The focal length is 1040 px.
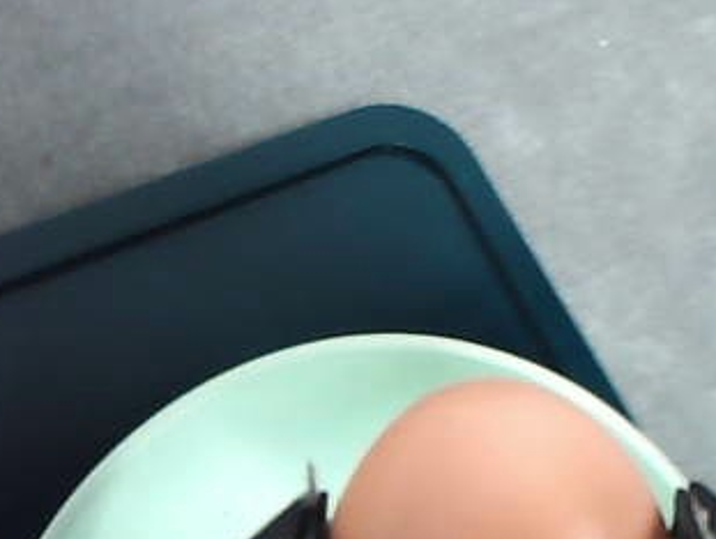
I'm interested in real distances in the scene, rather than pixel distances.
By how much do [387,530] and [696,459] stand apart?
186mm

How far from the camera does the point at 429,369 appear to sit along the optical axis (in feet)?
0.70

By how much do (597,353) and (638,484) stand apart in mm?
172

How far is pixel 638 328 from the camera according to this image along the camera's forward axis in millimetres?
285

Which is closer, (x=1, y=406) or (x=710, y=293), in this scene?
(x=1, y=406)

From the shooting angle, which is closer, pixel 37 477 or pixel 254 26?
pixel 37 477

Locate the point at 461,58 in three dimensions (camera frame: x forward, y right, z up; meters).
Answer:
(0.314, 0.031, 0.064)

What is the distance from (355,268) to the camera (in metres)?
0.28

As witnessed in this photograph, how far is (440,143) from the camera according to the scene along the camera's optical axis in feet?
0.95

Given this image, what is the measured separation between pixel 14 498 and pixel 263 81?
0.418 ft

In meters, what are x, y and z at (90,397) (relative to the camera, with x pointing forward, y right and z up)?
(0.257, -0.062, -0.030)

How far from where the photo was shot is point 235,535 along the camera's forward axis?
224 millimetres

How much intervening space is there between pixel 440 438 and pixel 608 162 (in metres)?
0.21

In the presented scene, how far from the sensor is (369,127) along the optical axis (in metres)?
0.29

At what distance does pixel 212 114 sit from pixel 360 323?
0.239 feet

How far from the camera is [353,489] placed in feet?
0.39

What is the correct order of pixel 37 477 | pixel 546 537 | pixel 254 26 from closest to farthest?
pixel 546 537, pixel 37 477, pixel 254 26

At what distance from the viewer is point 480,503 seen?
0.344 feet

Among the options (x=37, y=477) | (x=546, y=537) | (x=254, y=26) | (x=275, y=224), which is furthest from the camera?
(x=254, y=26)

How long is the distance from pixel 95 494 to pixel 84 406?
65mm

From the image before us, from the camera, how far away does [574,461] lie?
108 millimetres

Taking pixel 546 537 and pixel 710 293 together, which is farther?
pixel 710 293

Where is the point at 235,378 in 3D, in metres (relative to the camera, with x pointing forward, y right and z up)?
(0.204, -0.023, -0.021)
